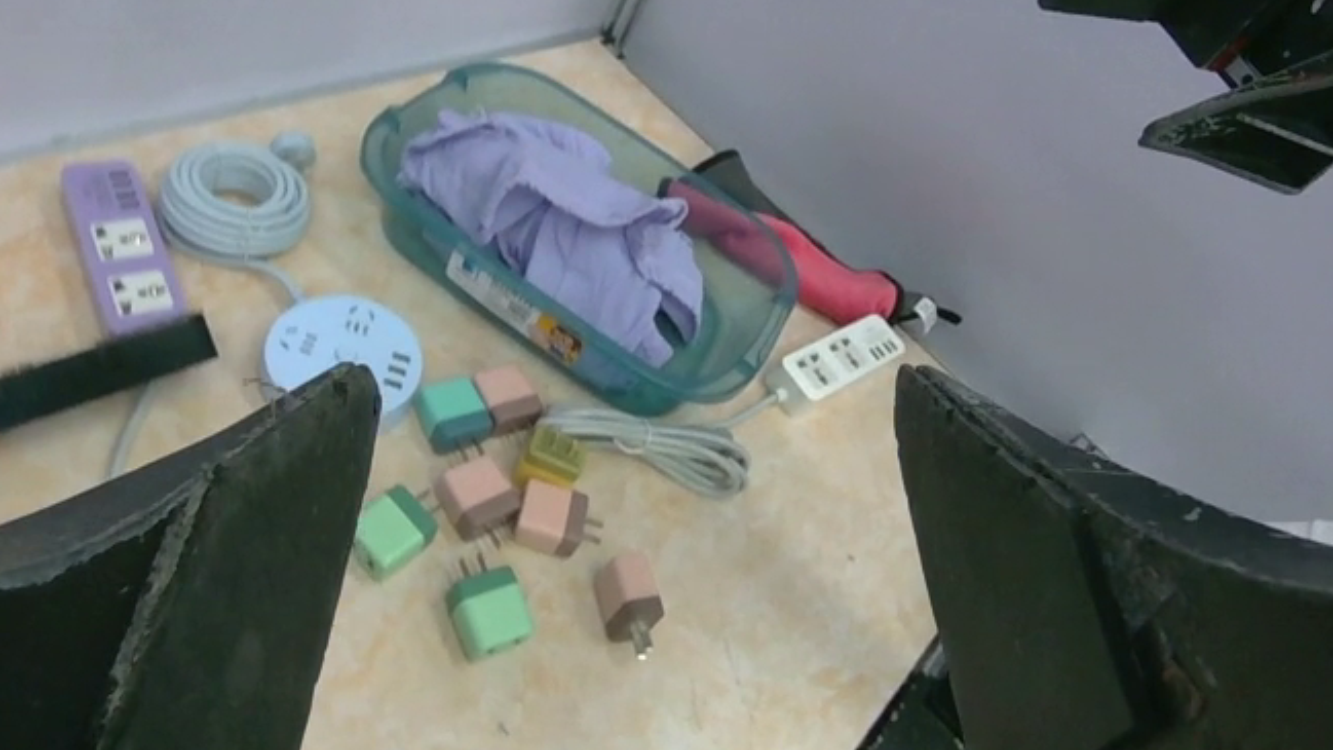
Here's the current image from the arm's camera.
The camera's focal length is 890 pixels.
Moving the green plug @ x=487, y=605 over to the purple power strip requires a horizontal shift in the frame to the left.
the on-screen vertical direction for getting the purple power strip to the green plug is down
